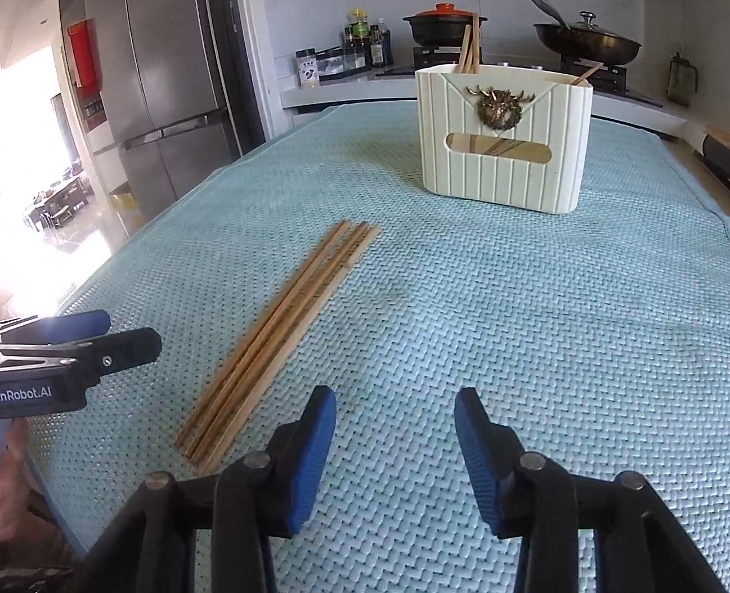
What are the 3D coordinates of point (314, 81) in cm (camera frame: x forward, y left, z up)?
(83.2, 15.4, 60.4)

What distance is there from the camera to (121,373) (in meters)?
0.21

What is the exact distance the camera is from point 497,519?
0.06m

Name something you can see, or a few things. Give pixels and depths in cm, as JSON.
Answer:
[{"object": "steel fridge", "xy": [169, 71], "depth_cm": 82.8}, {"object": "lidded dark wok", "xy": [585, 40], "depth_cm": 55.2}, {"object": "orange lid", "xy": [444, 11], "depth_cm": 72.4}]

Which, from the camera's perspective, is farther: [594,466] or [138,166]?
[138,166]

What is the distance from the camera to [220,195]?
0.44 m

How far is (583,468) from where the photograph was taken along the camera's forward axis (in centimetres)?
12.3

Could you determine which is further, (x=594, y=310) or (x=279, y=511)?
(x=594, y=310)

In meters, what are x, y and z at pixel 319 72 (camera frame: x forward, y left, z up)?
(0.851, 0.145, 0.649)

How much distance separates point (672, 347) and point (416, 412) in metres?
0.17

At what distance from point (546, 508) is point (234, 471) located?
71mm

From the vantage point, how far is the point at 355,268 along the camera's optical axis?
26.2cm

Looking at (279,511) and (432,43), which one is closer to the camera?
(279,511)

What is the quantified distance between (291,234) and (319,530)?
0.25 metres

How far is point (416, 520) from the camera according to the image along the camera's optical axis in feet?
0.41

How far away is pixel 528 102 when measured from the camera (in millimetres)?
226

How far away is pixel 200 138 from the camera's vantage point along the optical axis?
0.97 metres

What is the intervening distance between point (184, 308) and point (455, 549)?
257mm
